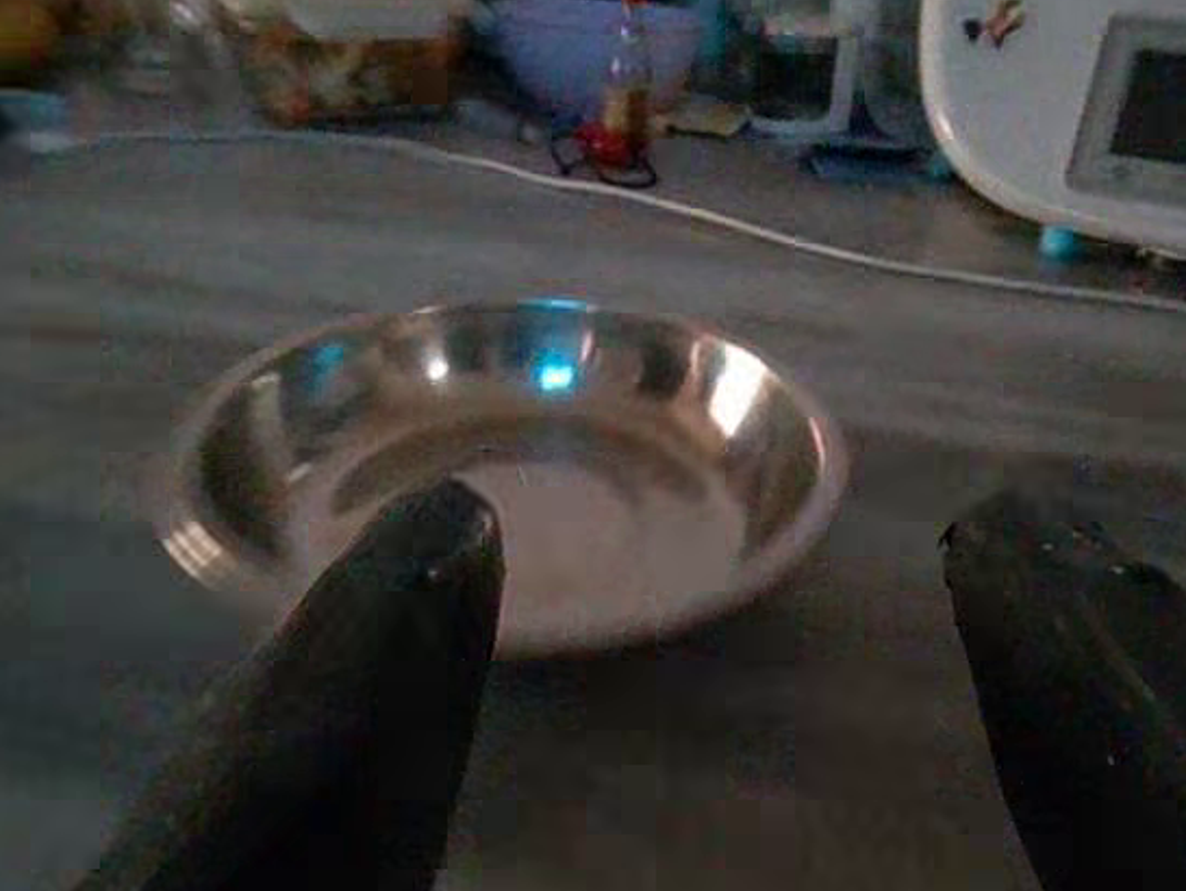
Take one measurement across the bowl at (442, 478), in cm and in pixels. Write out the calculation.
Physical span ≈ 13.2 cm
Opposite edges: (166, 478), (846, 478)
Span in pixels = 846 - 166 = 680 px
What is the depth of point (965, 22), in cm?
39.9
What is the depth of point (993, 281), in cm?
36.5
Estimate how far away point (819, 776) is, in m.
0.146
